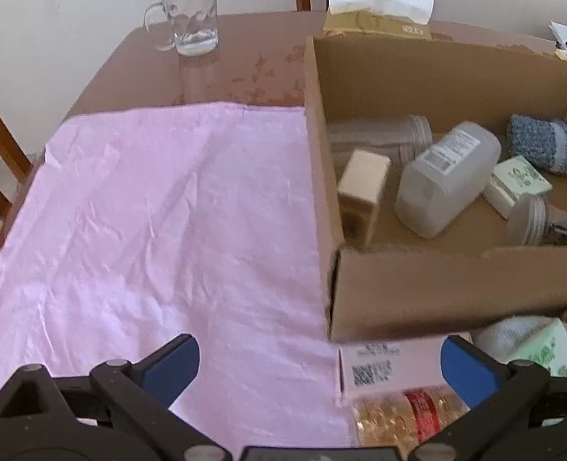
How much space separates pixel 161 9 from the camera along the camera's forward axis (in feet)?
1.479

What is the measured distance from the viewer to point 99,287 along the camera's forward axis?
10.78 inches

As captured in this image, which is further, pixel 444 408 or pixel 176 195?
pixel 176 195

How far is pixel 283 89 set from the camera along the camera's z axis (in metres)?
0.428

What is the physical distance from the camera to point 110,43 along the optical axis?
110.1 centimetres

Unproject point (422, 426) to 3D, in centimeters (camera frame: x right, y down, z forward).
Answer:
(6.7, 9.7, 16.7)

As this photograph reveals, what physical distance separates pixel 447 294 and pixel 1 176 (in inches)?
72.36

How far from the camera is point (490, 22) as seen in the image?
3.264 feet

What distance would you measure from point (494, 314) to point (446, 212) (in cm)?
8.7

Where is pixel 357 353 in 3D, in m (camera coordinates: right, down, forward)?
(0.039, 0.066, 0.201)

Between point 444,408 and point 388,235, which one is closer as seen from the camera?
point 444,408

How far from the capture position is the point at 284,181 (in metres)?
0.333

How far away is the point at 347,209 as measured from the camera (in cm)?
23.0

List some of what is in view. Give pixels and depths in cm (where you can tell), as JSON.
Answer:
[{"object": "tan carton", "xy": [362, 197], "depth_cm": 21.6}, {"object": "glass mug", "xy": [187, 17]}, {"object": "white bottle", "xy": [446, 178], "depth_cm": 24.7}, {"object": "pink cloth", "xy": [156, 218], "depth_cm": 31.2}, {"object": "blue knit roll", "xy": [544, 144], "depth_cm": 31.0}, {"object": "white-green packet", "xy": [547, 350], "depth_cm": 16.9}]

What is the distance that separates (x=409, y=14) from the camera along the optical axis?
412 mm

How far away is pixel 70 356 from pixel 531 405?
0.904 feet

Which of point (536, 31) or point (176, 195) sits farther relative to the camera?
point (536, 31)

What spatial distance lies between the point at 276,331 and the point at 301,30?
0.458 metres
